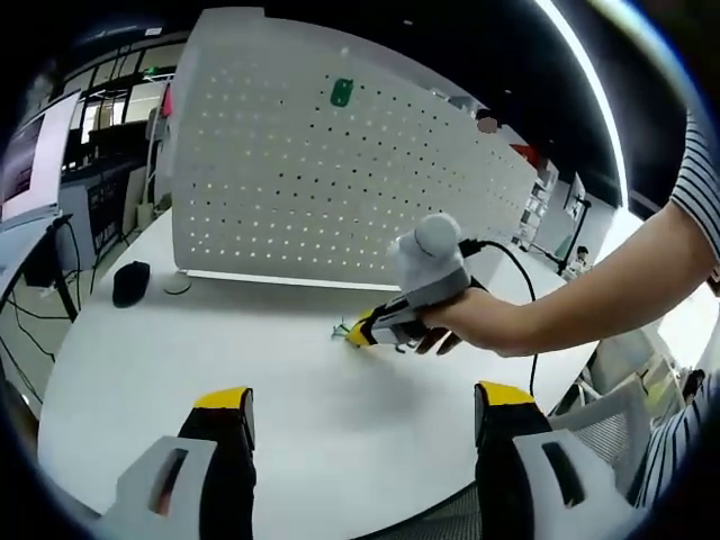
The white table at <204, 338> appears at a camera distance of 24.2 centimeters.
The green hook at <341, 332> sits 33.4 centimeters from the camera.
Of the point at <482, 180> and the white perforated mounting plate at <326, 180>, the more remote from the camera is the point at <482, 180>.
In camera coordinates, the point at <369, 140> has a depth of 30.8 centimeters.
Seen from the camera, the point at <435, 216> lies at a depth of 19.4 centimeters.
